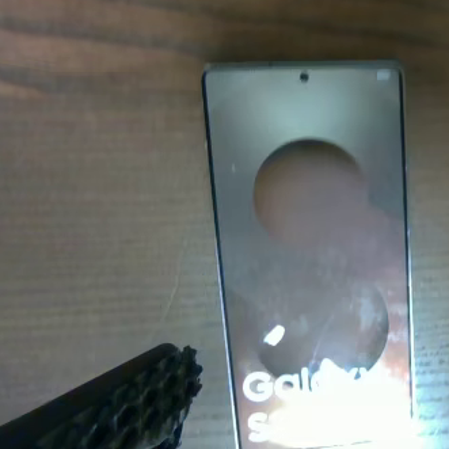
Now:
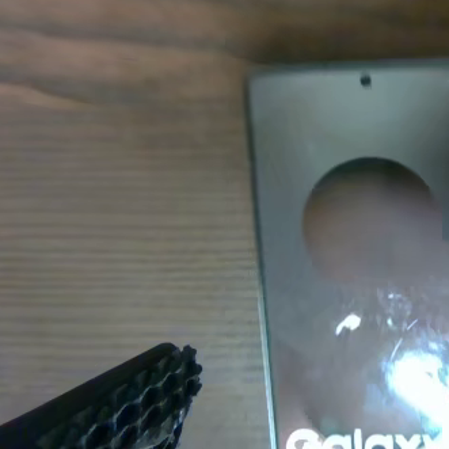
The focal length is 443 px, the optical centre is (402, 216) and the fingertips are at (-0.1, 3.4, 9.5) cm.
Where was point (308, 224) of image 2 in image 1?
[258, 196]
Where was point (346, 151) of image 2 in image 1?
[288, 134]
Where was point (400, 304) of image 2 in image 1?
[337, 259]
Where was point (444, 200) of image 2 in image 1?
[369, 173]
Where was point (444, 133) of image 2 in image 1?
[367, 119]
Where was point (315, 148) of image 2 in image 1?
[262, 132]
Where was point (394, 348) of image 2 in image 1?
[333, 298]
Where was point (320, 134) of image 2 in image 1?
[267, 120]
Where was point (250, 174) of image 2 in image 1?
[206, 154]
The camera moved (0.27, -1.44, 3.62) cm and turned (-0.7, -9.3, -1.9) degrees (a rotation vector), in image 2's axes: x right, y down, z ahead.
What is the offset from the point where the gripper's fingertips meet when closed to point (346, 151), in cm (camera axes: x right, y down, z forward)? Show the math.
In image 1: (288, 134)
Lens distortion: small
Corrected for the turn = (288, 134) rotated by (0.7, 9.3, 1.9) degrees = (365, 128)
Shift in y = 128 − 151 = -23 px
Pixels from centre = 128 − 216 = -88 px
Depth = (focal length × move down − pixels from centre × move ahead) ÷ shift = (443 × (-1.44) − (-88) × 3.62) ÷ (-23) = (-637.92 − (-318.56)) ÷ (-23) = -319.36 ÷ (-23) = 13.9 cm
Right of the camera = (x − centre x) × depth ÷ focal length = (346 − 402) × 13.9 ÷ 443 = -1.8 cm
Down from the camera = (y − centre y) × depth ÷ focal length = (151 − 216) × 13.9 ÷ 443 = -2.0 cm
Offset = (right, down, depth) − fingertips = (-1.8, -2.0, 13.9) − (-0.1, 3.4, 9.5) = (-1.7, -5.4, 4.4) cm
Would the fingertips close on that exact spot? no
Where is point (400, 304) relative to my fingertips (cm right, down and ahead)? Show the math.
In image 1: (337, 259)
Lens distortion: small
Corrected for the turn = (337, 259) rotated by (0.7, 9.3, 1.9) degrees = (408, 252)
Shift in y = 252 − 304 = -52 px
Pixels from centre = 252 − 216 = 36 px
Depth = (focal length × move down − pixels from centre × move ahead) ÷ shift = (443 × (-1.44) − 36 × 3.62) ÷ (-52) = (-637.92 − 130.32) ÷ (-52) = -768.24 ÷ (-52) = 14.8 cm
Right of the camera = (x − centre x) × depth ÷ focal length = (400 − 402) × 14.8 ÷ 443 = -0.1 cm
Down from the camera = (y − centre y) × depth ÷ focal length = (304 − 216) × 14.8 ÷ 443 = 2.9 cm
Offset = (right, down, depth) − fingertips = (-0.1, 2.9, 14.8) − (-0.1, 3.4, 9.5) = (0.0, -0.5, 5.3) cm
Would the fingertips close on that exact spot? no
